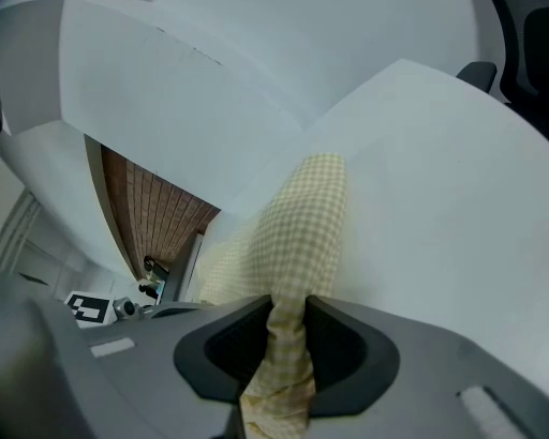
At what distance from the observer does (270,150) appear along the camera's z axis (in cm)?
36.9

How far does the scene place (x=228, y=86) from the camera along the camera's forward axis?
254 millimetres

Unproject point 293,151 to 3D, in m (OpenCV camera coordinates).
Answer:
(0.036, -0.137, 0.309)

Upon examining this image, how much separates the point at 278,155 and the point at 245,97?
0.15m

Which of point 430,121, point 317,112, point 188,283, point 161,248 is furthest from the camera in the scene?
point 161,248

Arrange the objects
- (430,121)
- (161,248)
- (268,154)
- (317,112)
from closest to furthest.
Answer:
(430,121) < (317,112) < (268,154) < (161,248)

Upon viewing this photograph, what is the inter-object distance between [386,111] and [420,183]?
0.394 feet

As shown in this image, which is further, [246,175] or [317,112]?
[246,175]

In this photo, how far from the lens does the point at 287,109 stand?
0.938 feet

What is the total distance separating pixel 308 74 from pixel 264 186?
0.770 ft

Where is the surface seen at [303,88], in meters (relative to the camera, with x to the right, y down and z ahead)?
(0.050, -0.246, 0.250)

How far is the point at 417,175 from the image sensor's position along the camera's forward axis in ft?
0.29

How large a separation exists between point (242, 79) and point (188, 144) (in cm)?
21.3

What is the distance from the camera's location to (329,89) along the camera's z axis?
9.53 inches

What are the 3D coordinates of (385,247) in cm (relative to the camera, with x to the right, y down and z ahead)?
(7.1, 1.9, 9.0)

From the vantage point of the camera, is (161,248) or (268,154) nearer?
(268,154)

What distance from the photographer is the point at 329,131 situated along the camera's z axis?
9.07 inches

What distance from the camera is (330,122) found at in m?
0.24

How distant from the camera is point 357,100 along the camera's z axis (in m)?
0.20

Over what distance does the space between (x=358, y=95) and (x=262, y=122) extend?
19.5 cm

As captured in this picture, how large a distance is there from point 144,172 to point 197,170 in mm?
548

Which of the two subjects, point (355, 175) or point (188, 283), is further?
point (188, 283)

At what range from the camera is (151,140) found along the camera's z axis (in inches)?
14.24
